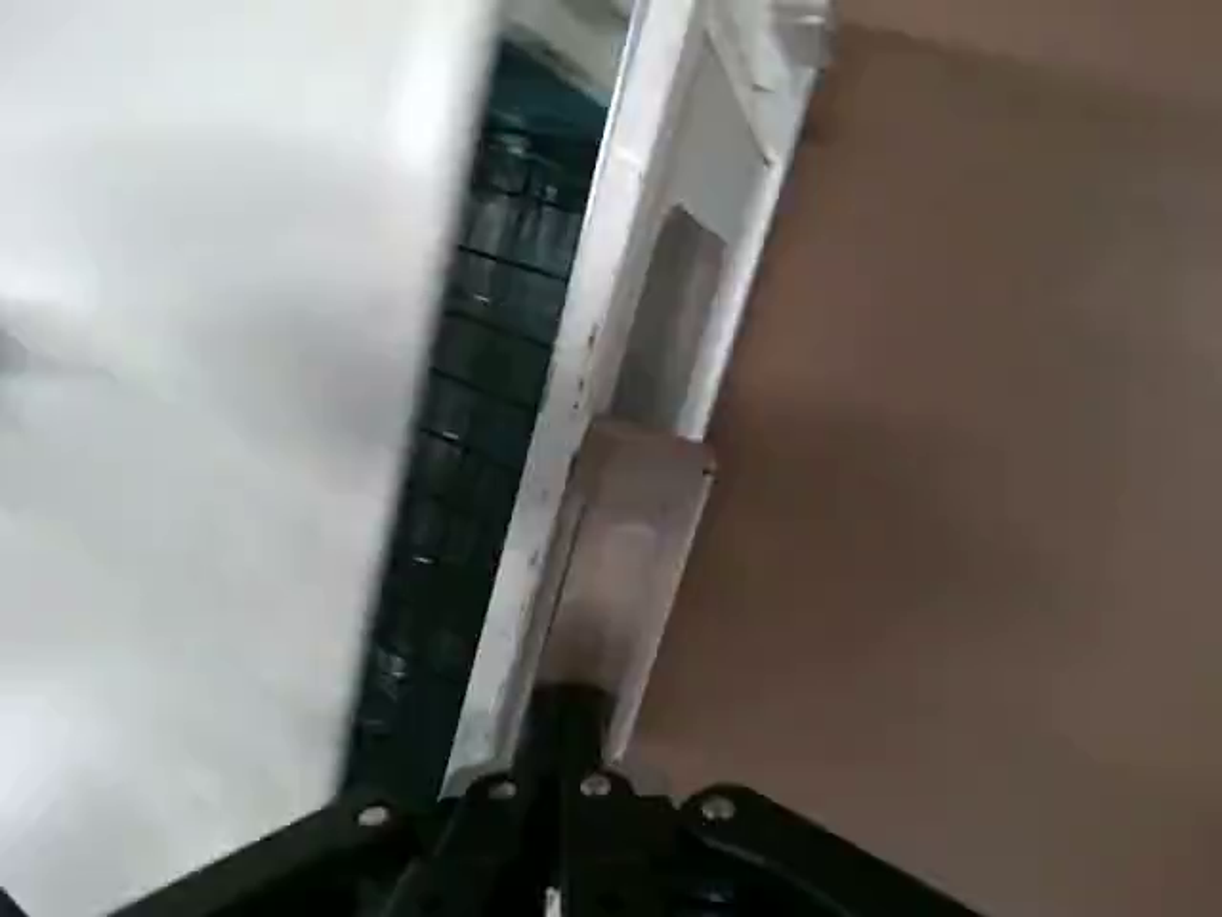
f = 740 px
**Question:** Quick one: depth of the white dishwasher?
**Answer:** 187 mm

